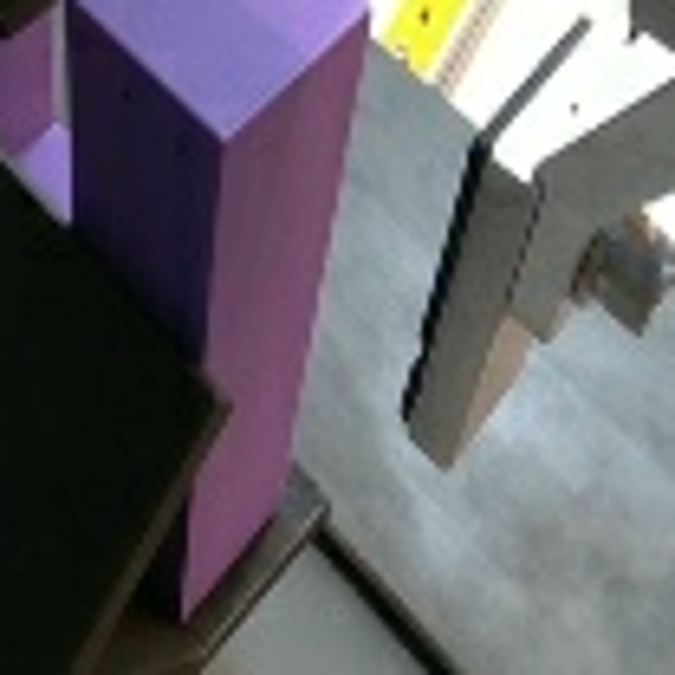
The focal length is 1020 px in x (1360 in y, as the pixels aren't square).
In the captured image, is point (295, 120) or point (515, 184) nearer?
point (515, 184)

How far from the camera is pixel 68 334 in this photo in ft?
0.49

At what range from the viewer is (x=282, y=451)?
198 mm

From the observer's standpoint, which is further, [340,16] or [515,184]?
[340,16]

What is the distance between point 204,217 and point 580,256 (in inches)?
1.98

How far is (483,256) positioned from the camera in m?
0.11

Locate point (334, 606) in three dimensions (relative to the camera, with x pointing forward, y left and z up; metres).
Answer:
(0.338, 0.002, -0.067)

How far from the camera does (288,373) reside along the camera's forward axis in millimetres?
179

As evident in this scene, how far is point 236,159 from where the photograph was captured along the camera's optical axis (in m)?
0.13

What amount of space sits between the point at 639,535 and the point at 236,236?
1.008 feet

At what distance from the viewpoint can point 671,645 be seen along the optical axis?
15.24 inches

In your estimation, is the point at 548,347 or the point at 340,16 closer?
the point at 340,16

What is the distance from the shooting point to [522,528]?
1.308ft

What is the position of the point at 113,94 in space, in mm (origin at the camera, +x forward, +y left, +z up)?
(134, 30, 25)

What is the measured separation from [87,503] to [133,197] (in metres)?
0.03

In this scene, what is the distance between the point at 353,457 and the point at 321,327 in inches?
1.95

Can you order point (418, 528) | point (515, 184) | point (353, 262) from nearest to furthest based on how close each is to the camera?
point (515, 184), point (418, 528), point (353, 262)

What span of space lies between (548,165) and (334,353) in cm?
31.9

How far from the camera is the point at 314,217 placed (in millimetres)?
157

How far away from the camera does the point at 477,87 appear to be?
642mm

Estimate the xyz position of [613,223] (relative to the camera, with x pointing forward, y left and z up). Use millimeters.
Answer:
(107, -27, 8)

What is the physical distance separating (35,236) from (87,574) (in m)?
0.04

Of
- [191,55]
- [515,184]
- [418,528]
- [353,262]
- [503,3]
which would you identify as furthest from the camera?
[503,3]
